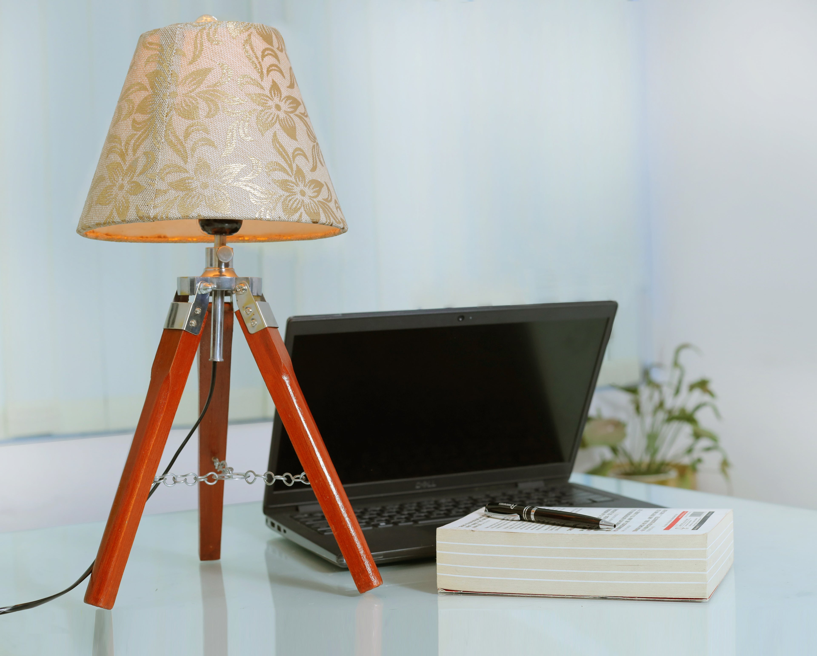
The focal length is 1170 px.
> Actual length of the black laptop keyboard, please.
About 12.6 inches.
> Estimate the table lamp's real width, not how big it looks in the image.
About 8.3 inches.
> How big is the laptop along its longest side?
About 13.9 inches.
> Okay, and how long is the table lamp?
About 17.0 inches.
